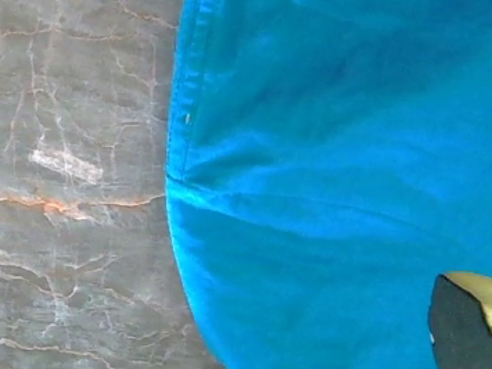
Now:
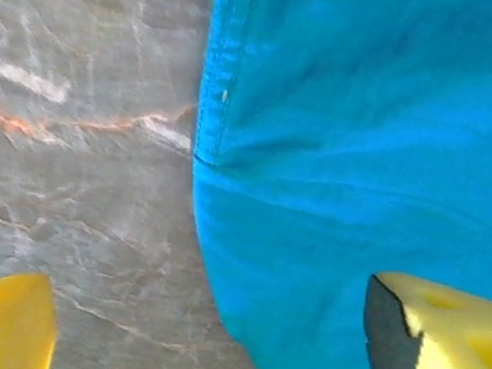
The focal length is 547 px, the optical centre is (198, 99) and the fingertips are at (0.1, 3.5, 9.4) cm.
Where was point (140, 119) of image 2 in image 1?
[156, 197]
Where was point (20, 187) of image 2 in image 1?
[57, 260]
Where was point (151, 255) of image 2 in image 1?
[173, 317]
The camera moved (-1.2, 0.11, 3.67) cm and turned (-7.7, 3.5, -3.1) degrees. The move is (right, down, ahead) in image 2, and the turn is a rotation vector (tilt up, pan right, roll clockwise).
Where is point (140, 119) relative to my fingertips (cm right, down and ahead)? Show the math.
In image 1: (156, 197)
Lens distortion: small
With the camera's turn undone = (156, 197) rotated by (7.7, -3.5, 3.1) degrees = (120, 120)
Parallax in x = 120 − 140 = -20 px
Pixels from centre = 120 − 198 = -78 px
Depth = (focal length × move right − pixels from centre × move ahead) ÷ parallax = (547 × (-1.2) − (-78) × 3.67) ÷ (-20) = (-656.4 − (-286.26)) ÷ (-20) = -370.14 ÷ (-20) = 18.5 cm
Right of the camera = (x − centre x) × depth ÷ focal length = (140 − 198) × 18.5 ÷ 547 = -2.0 cm
Down from the camera = (y − centre y) × depth ÷ focal length = (119 − 99) × 18.5 ÷ 547 = 0.7 cm
Offset = (right, down, depth) − fingertips = (-2.0, 0.7, 18.5) − (0.1, 3.5, 9.4) = (-2.1, -2.8, 9.1) cm
Between the fingers? no
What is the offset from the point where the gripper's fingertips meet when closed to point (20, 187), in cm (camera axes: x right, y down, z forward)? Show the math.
In image 1: (57, 260)
Lens distortion: small
With the camera's turn undone = (57, 260) rotated by (7.7, -3.5, 3.1) degrees = (19, 176)
Parallax in y = 176 − 187 = -11 px
Pixels from centre = 176 − 99 = 77 px
Depth = (focal length × move down − pixels from centre × move ahead) ÷ parallax = (547 × 0.11 − 77 × 3.67) ÷ (-11) = (60.17 − 282.59) ÷ (-11) = -222.42 ÷ (-11) = 20.2 cm
Right of the camera = (x − centre x) × depth ÷ focal length = (20 − 198) × 20.2 ÷ 547 = -6.6 cm
Down from the camera = (y − centre y) × depth ÷ focal length = (187 − 99) × 20.2 ÷ 547 = 3.2 cm
Offset = (right, down, depth) − fingertips = (-6.6, 3.2, 20.2) − (0.1, 3.5, 9.4) = (-6.7, -0.3, 10.8) cm
Between the fingers? no
